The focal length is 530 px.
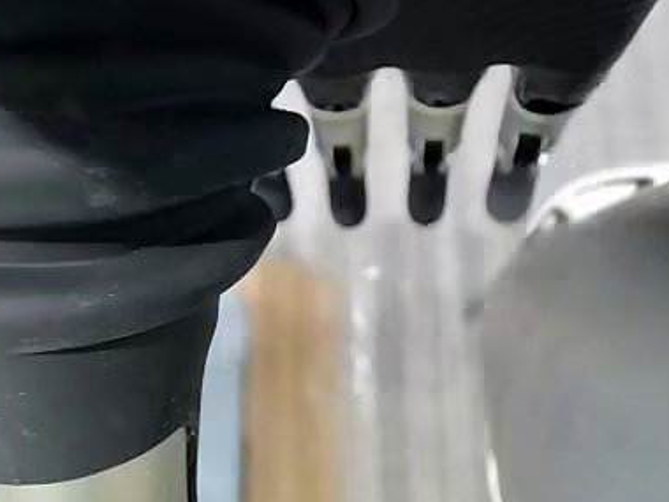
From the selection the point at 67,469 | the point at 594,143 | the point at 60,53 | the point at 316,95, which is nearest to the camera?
the point at 60,53

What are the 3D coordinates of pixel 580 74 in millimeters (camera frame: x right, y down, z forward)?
(46, -33, 100)

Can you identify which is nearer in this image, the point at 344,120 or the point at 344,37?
the point at 344,37

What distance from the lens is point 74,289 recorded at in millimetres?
58

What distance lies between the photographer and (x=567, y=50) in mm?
89

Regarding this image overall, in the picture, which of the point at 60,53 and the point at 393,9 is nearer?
the point at 60,53

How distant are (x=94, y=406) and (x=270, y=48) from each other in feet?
0.162

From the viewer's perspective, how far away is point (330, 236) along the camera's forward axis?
65.4 cm

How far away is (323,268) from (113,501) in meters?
0.575

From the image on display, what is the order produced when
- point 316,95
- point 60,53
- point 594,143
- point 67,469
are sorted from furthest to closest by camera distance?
point 594,143
point 316,95
point 67,469
point 60,53

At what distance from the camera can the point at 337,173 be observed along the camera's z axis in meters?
0.163

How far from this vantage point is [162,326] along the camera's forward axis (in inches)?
2.69

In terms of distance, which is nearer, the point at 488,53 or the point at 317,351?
the point at 488,53

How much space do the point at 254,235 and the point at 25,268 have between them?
1.08 inches

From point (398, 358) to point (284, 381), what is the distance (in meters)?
0.145

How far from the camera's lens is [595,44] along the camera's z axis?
88 mm

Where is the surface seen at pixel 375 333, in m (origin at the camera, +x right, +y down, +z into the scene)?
(0.049, 0.098, 0.620)

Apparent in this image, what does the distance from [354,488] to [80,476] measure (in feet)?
1.927

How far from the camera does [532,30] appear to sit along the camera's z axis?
0.083 meters

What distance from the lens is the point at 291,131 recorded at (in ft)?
0.242

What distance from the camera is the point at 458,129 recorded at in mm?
140

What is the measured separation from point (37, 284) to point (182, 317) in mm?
18

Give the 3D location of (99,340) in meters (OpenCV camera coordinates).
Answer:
(-0.027, 0.010, 0.062)
